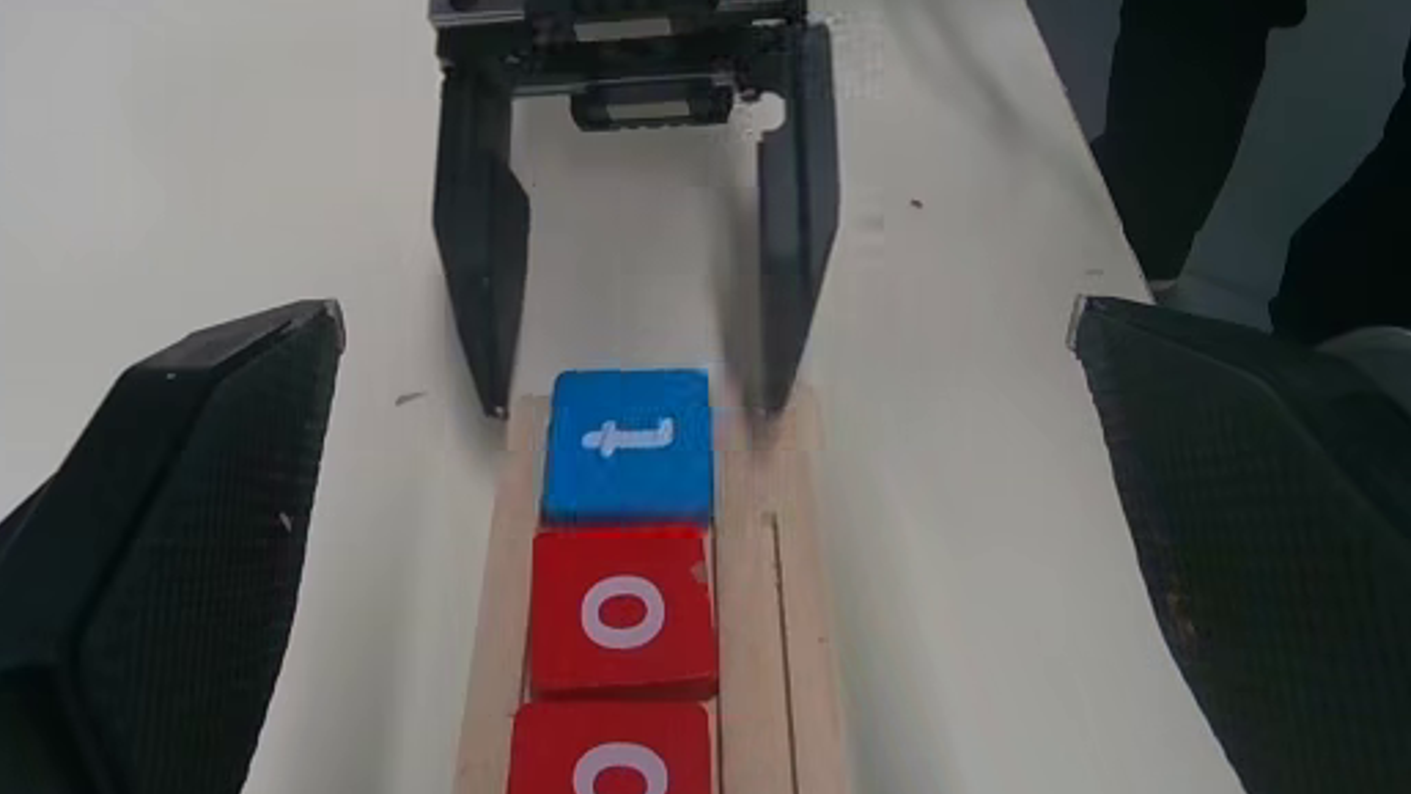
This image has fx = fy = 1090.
To land on the blue block seen at 630,435, should the long pale wooden tray seen at 780,732 move up or down on screen?
=> up
With fingers that open to 7 cm, is the red tile narrow enough for the gripper to close around it? Yes or no?
=> yes
Should the blue block seen at 630,435 go down or up in the frame in order to reach the red tile?
=> down
Is the blue block seen at 630,435 thinner than 7 cm in width? Yes or no?
=> yes
